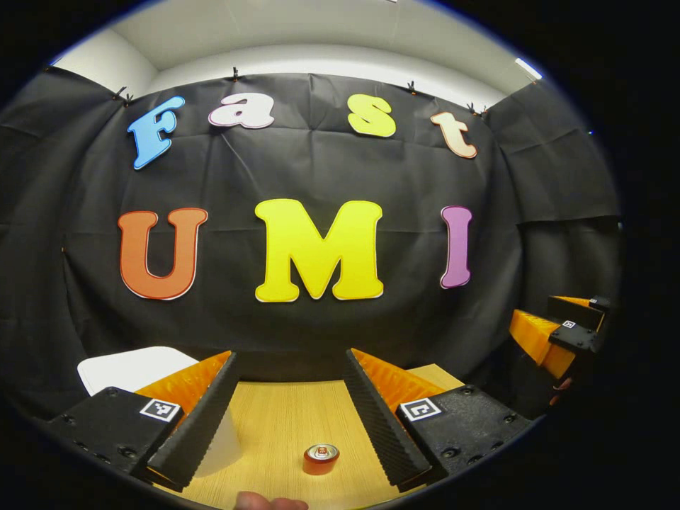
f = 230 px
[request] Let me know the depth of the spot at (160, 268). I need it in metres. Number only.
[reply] 0.467
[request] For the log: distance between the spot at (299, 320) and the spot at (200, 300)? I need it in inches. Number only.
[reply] 10.4
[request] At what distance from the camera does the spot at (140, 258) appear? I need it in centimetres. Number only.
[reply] 45.0
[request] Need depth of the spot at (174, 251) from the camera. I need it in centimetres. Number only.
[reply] 48.4
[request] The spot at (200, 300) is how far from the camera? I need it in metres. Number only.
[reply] 0.492
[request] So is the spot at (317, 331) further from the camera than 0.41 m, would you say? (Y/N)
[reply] Y
